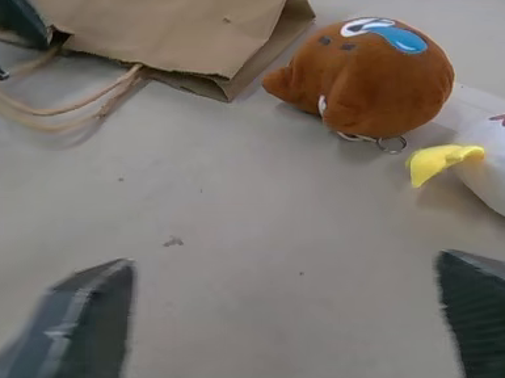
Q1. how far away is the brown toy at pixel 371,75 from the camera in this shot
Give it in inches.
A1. 9.9 inches

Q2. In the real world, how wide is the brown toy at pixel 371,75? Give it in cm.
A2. 7.8 centimeters

